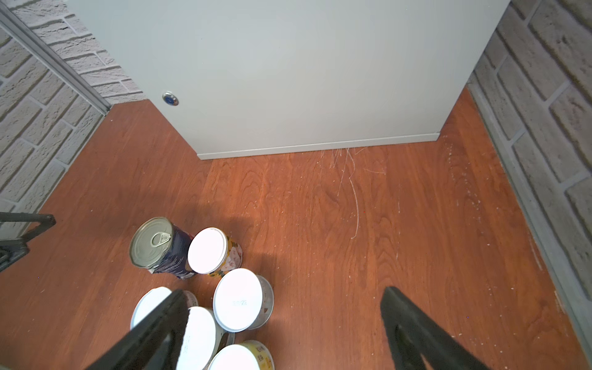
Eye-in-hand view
How much do the fingers need to go left or right to get in line with the can at (159, 245)? I need it in millimeters. A rough figure will do. Positive means right.
Answer: -185
How deep is the can at (159, 245) relative to the fingertips, in the gripper's pointing direction? I need it in millimeters. A rough figure will do.
Answer: 180
